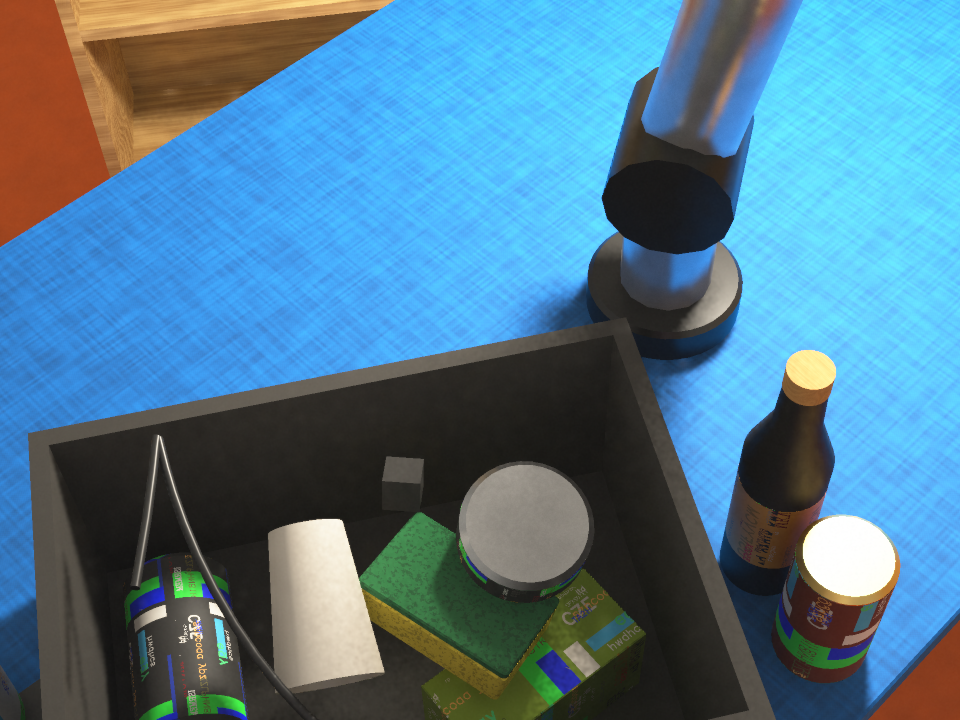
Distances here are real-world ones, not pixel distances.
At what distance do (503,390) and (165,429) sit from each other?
228mm

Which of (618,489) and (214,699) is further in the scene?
(618,489)

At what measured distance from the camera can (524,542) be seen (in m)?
0.91

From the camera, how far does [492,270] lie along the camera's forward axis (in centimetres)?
124.7

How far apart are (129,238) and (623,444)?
506 mm

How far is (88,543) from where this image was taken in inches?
40.13

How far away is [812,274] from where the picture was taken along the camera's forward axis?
4.056ft

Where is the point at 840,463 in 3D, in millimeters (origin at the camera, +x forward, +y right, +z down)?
(1122, 275, 79)

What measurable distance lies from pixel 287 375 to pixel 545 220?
26.8 centimetres

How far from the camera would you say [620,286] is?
118.7 cm

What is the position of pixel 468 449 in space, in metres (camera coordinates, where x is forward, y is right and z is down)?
(1.054, -0.008, 0.064)

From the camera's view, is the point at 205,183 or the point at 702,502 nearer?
the point at 702,502

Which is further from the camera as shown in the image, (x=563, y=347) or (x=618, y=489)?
(x=618, y=489)

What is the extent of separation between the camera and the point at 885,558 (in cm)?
93.4

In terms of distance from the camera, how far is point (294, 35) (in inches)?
83.92

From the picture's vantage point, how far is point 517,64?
4.600 feet

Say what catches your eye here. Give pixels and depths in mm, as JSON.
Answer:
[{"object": "bottle", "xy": [780, 479], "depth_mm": 941}, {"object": "can", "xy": [834, 597], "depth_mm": 920}]

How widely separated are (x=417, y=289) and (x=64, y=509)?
389 millimetres
